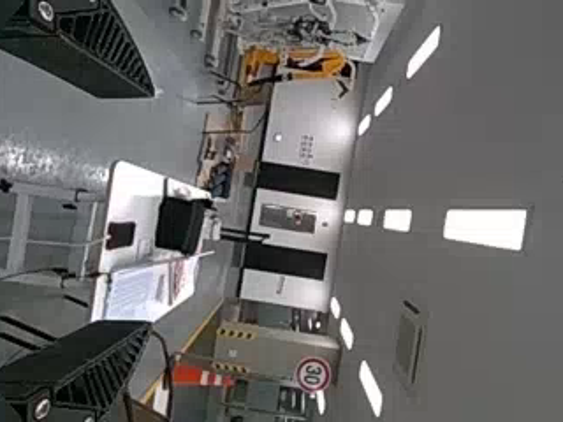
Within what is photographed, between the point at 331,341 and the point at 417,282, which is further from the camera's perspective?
the point at 331,341

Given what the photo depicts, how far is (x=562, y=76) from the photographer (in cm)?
225.9

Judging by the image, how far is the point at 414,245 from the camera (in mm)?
4336

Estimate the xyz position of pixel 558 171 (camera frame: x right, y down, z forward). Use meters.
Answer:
(1.631, -0.234, 2.166)

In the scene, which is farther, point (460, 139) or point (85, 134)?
point (460, 139)

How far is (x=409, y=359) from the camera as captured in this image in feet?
13.019

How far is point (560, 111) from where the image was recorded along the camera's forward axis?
7.327ft

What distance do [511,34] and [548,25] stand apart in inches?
18.81

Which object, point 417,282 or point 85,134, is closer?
point 85,134

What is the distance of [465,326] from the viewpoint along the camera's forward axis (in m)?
2.963

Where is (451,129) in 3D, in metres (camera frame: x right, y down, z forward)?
(1.726, -0.833, 3.793)

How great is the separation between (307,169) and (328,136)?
3.107 feet

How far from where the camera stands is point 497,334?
252.8cm

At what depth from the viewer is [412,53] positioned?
5.568m

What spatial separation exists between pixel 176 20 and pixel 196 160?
4.819ft

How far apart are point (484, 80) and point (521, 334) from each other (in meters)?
2.176

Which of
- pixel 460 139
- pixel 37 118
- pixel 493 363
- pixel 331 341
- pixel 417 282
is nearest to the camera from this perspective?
pixel 37 118

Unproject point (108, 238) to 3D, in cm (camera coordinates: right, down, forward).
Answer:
(-48.5, 7.6, 108.3)

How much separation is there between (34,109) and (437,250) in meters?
3.401

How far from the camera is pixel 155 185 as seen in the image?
1.409 meters

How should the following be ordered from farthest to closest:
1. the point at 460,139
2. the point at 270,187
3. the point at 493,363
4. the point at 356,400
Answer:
the point at 270,187, the point at 356,400, the point at 460,139, the point at 493,363

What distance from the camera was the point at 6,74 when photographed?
5.200 ft

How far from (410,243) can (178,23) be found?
11.052ft
